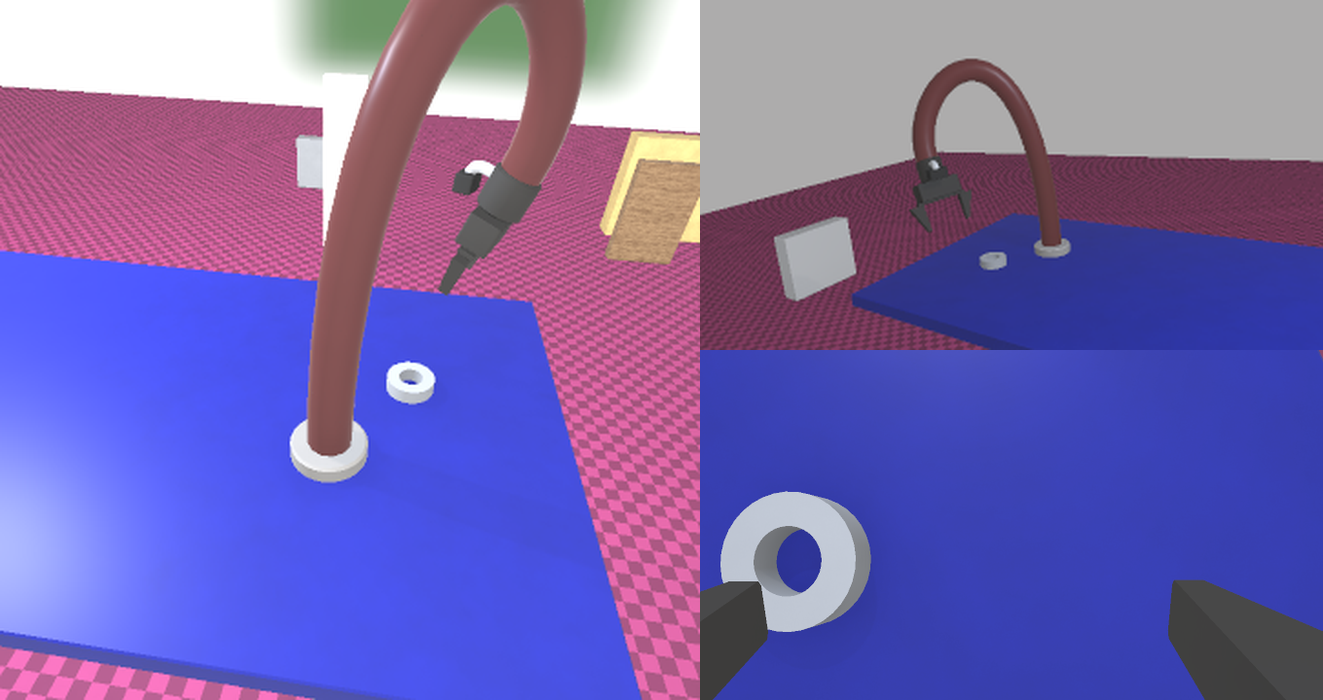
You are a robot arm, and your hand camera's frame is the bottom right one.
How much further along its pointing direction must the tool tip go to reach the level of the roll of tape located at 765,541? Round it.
12 cm
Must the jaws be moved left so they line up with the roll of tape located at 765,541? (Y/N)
Y
